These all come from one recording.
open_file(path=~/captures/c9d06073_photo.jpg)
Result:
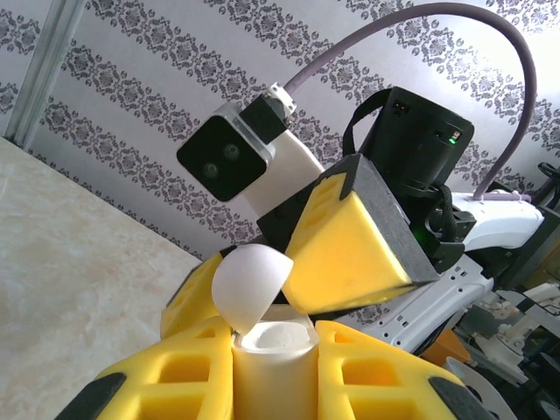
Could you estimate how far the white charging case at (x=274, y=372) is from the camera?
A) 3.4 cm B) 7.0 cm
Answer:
B) 7.0 cm
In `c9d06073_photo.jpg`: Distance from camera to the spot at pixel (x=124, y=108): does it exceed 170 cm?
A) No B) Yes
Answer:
A) No
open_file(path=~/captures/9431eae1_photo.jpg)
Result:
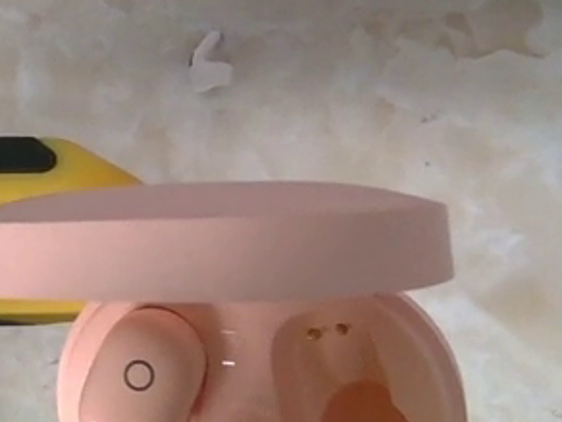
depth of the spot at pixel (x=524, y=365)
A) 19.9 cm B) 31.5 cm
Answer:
B) 31.5 cm
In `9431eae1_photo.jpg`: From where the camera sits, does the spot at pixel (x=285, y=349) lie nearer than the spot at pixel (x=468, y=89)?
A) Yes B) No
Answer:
A) Yes
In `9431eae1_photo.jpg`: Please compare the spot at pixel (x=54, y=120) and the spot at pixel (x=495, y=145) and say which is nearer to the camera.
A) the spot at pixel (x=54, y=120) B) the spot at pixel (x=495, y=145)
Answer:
B) the spot at pixel (x=495, y=145)
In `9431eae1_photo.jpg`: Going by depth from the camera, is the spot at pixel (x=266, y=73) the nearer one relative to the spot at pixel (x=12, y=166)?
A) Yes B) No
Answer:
B) No
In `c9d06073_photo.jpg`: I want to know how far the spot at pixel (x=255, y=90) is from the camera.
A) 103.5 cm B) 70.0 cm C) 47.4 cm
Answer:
B) 70.0 cm
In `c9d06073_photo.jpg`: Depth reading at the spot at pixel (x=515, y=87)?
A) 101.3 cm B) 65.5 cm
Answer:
B) 65.5 cm
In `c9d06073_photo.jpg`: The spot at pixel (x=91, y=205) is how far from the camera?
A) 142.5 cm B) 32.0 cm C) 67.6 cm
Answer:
C) 67.6 cm
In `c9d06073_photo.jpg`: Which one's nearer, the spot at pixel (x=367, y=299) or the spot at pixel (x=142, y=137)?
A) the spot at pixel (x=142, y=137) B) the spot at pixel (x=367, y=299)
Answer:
B) the spot at pixel (x=367, y=299)
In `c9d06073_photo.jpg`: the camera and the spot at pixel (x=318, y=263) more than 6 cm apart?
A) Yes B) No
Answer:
A) Yes
